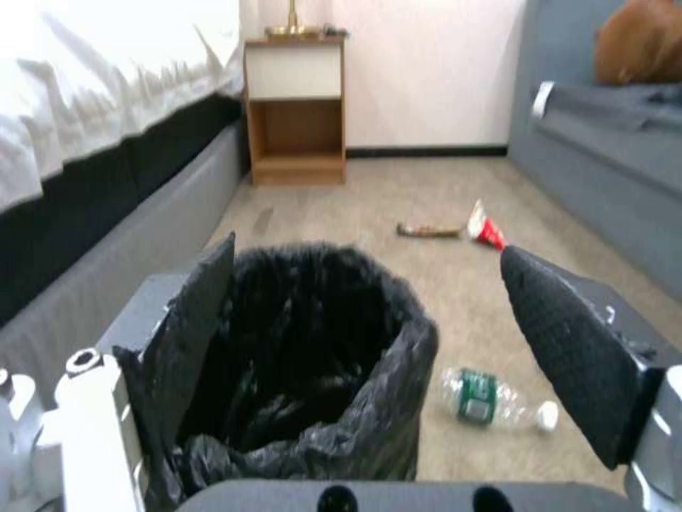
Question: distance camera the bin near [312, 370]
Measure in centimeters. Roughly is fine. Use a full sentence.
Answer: The bin near [312, 370] sits 45 cm from the camera.

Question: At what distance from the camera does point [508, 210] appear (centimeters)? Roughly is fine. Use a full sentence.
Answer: The range from the camera to point [508, 210] is 128 cm.

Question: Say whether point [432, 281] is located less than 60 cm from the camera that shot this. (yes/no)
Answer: No

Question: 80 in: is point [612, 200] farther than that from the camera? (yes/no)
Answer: No

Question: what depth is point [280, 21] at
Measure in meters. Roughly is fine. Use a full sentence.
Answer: Measured from the camera, point [280, 21] is 1.59 m away.

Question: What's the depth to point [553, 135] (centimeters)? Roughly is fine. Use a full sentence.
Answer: The distance between the lens and point [553, 135] is 130 cm.

